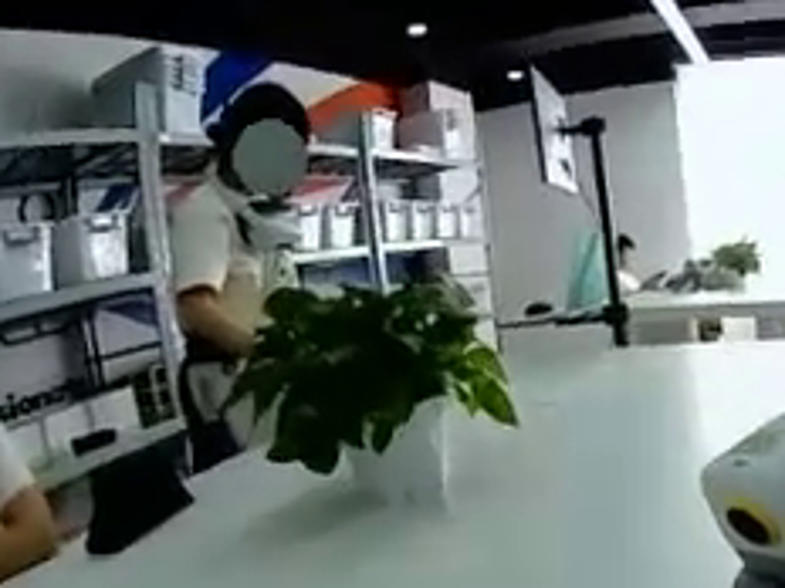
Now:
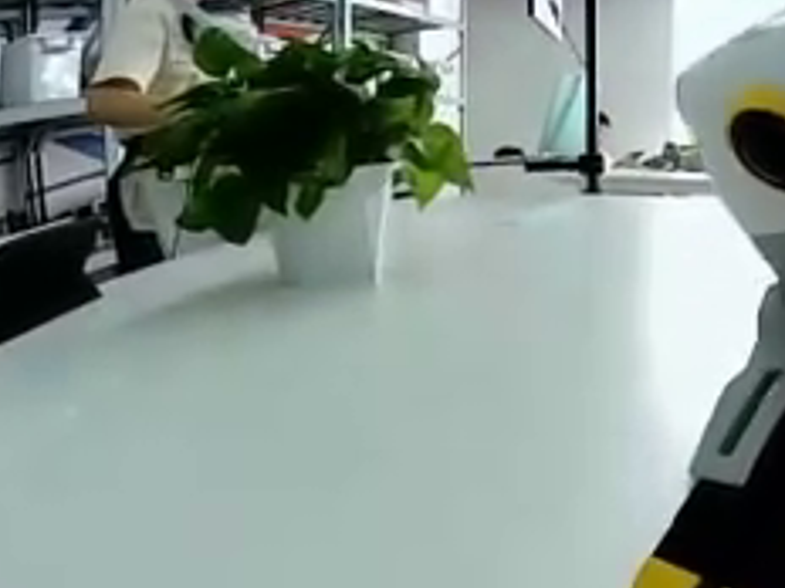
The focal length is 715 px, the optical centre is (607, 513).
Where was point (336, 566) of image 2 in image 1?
out of view
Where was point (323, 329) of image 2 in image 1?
[412, 562]
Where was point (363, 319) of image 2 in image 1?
[442, 534]
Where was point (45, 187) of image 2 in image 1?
[102, 354]
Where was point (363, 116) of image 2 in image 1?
[419, 363]
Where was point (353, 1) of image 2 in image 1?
[374, 154]
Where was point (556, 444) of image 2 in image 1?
out of view
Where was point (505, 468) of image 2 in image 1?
out of view
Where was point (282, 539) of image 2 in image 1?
out of view
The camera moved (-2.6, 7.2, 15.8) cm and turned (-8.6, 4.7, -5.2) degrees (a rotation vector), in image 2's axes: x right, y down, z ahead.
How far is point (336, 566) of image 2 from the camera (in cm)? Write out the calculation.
In image 1: out of view, so can't triangulate
Depth by eye ~ 24.0 cm
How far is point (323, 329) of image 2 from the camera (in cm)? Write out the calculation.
In image 1: (412, 562)
Lens distortion: too large to triangulate
Depth by eye ~ 53.1 cm
